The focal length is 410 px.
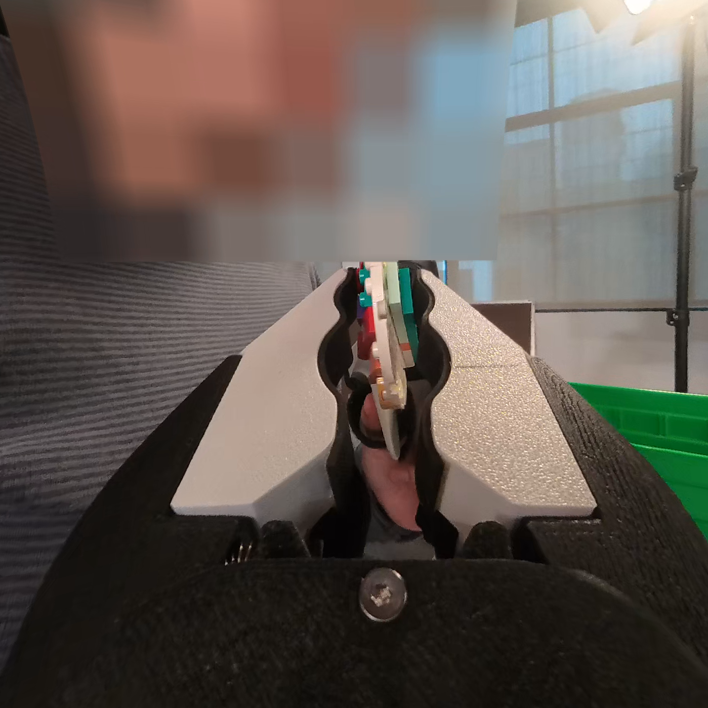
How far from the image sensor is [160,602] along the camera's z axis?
0.056 metres

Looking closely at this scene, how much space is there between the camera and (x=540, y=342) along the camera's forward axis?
277.0cm

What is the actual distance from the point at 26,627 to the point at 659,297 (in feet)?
10.037

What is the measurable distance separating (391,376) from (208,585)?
0.074 meters

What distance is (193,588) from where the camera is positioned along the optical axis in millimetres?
56

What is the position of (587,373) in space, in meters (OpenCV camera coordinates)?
(1.578, 0.112, 2.624)

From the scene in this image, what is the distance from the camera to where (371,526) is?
307mm

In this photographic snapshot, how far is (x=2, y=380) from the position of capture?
0.170 meters

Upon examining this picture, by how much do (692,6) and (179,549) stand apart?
1.158m

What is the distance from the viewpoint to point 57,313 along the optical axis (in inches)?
7.06

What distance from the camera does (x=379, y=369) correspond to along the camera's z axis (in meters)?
0.122

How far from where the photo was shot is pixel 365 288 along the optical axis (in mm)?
124

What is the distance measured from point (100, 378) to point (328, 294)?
0.132 m

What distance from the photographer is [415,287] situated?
123 mm

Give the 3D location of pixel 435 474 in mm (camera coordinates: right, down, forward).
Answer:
(15, 21, 73)

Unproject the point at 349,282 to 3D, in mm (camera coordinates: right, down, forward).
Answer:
(-1, -23, 124)
